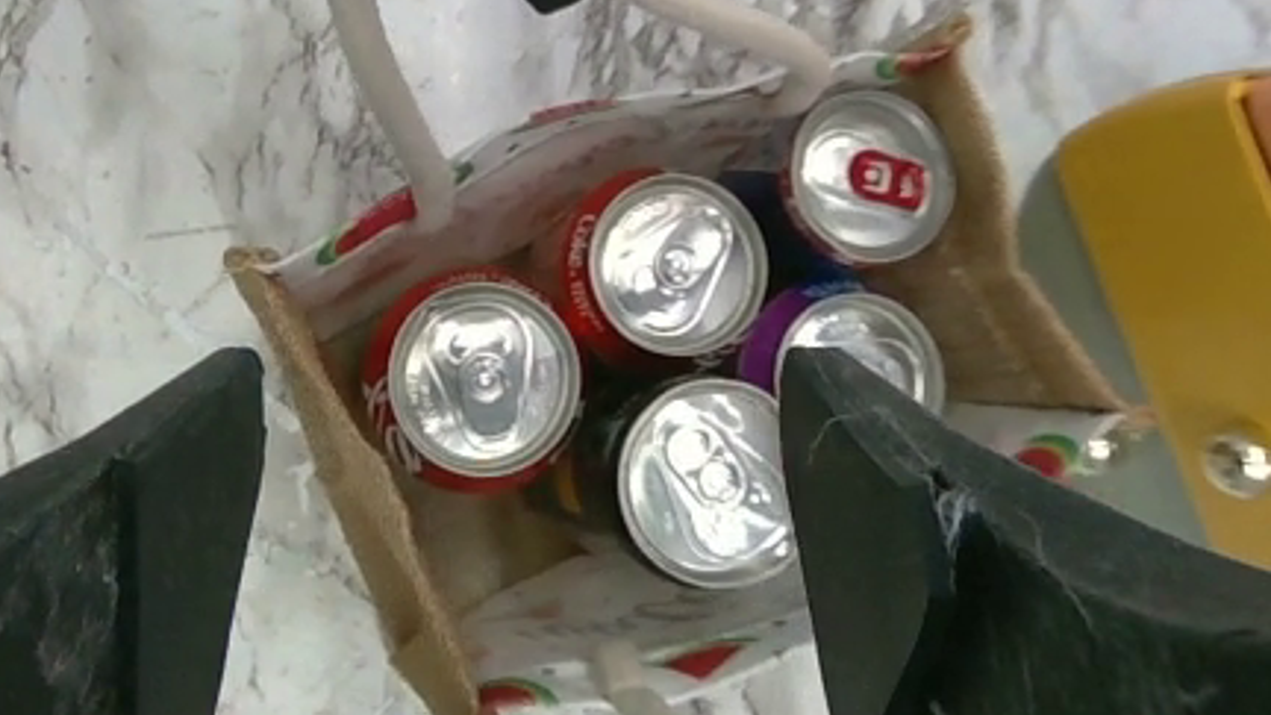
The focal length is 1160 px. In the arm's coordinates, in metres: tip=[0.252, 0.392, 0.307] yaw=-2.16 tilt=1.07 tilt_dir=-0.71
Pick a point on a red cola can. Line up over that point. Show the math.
Red cola can: at (469, 363)
Where the gripper would land: (397, 402)
Offset right in the image: about 0.019 m
Offset up in the image: about 0.011 m
Image right, in the arm's axes = (cos(yaw), sin(yaw)) = (cos(-2.16), sin(-2.16)) = (-0.556, -0.831)
Image up, in the arm's axes = (-sin(yaw), cos(yaw)) = (0.831, -0.556)
Move = offset right * image right + offset up * image up = 0.019 * (-0.556, -0.831) + 0.011 * (0.831, -0.556) = (-0.001, -0.022) m
New position = tip + move = (0.252, 0.392) + (-0.001, -0.022) = (0.251, 0.370) m
Distance to move = sqrt((-0.001)^2 + (-0.022)^2) = 0.022 m
Already lined up (within 0.02 m)? 0.022 >= 0.02, so no
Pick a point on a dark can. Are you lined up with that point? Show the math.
Dark can: at (672, 469)
Where the gripper would land: (397, 402)
Offset right in the image: about 0.068 m
Offset up in the image: about -0.019 m
Image right, in the arm's axes = (cos(yaw), sin(yaw)) = (cos(-2.16), sin(-2.16)) = (-0.556, -0.831)
Image up, in the arm's axes = (-sin(yaw), cos(yaw)) = (0.831, -0.556)
Move = offset right * image right + offset up * image up = 0.068 * (-0.556, -0.831) + (-0.019) * (0.831, -0.556) = (-0.054, -0.046) m
New position = tip + move = (0.252, 0.392) + (-0.054, -0.046) = (0.198, 0.346) m
Distance to move = sqrt((-0.054)^2 + (-0.046)^2) = 0.071 m
Lined up (within 0.02 m)? 0.071 >= 0.02, so no
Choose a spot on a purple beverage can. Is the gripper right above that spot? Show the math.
Purple beverage can: at (848, 319)
Where the gripper would land: (397, 402)
Offset right in the image: about 0.134 m
Offset up in the image: about 0.025 m
Image right, in the arm's axes = (cos(yaw), sin(yaw)) = (cos(-2.16), sin(-2.16)) = (-0.556, -0.831)
Image up, in the arm's axes = (-sin(yaw), cos(yaw)) = (0.831, -0.556)
Move = offset right * image right + offset up * image up = 0.134 * (-0.556, -0.831) + 0.025 * (0.831, -0.556) = (-0.054, -0.125) m
New position = tip + move = (0.252, 0.392) + (-0.054, -0.125) = (0.198, 0.267) m
Distance to move = sqrt((-0.054)^2 + (-0.125)^2) = 0.136 m
Lined up (within 0.02 m)? 0.136 >= 0.02, so no
